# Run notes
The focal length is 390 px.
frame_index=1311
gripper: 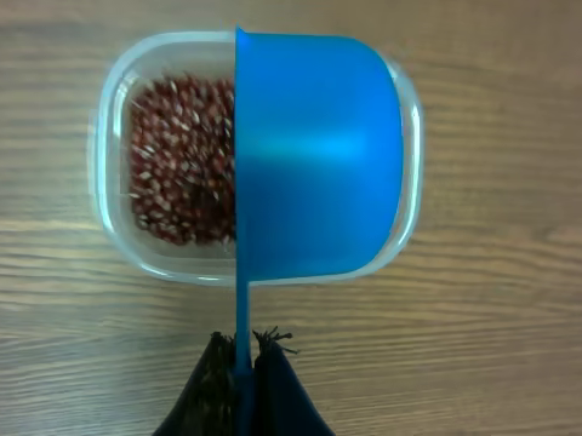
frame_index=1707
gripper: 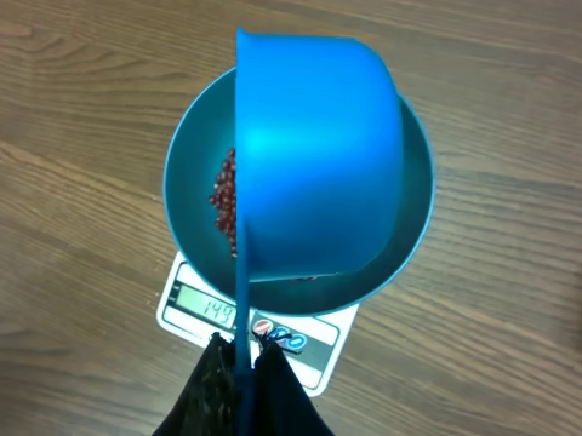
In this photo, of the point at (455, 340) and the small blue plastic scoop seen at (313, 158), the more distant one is the point at (455, 340).
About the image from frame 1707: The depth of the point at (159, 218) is 35.4cm.
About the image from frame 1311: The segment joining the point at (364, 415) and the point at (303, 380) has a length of 5.7cm.
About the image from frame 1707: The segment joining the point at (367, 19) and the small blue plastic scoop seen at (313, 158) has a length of 31.8cm.
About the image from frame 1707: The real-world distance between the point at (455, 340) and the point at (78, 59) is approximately 43.6cm.
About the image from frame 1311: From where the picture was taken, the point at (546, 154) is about 32.3cm away.
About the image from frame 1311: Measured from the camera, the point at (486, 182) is 30.9cm away.
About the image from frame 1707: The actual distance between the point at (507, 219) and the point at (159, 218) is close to 29.5cm.
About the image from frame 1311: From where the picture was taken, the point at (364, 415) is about 29.7cm away.
